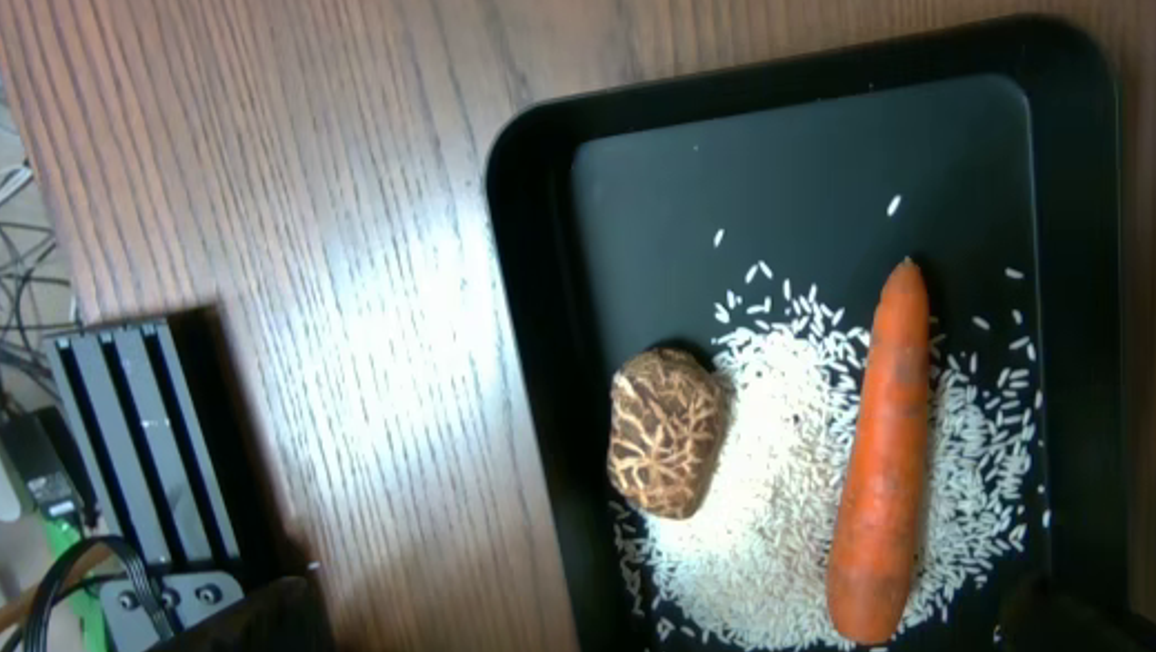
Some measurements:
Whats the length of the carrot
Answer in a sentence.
The estimate for the length of the carrot is 133 millimetres.
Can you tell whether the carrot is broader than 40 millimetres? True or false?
false
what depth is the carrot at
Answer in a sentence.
The carrot has a depth from the camera of 249 millimetres.
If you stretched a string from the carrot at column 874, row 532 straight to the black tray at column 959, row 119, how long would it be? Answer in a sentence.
A string stretched from the carrot at column 874, row 532 to the black tray at column 959, row 119 would measure 142 millimetres.
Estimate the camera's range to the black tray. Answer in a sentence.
The camera sees the black tray at a depth of 237 millimetres.
